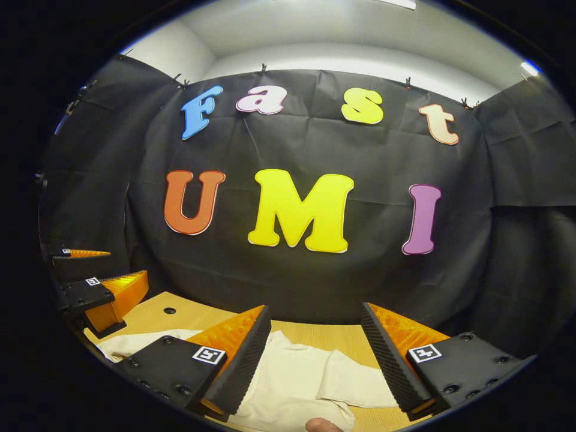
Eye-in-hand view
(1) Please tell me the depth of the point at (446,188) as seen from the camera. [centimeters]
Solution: 61.4
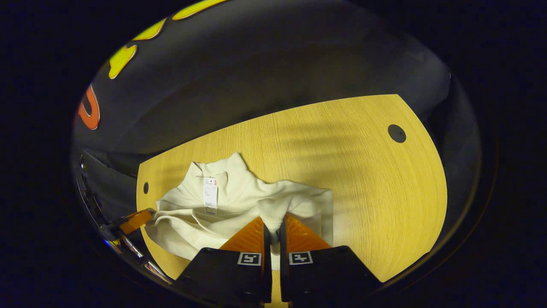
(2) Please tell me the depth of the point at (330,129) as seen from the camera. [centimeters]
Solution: 29.5
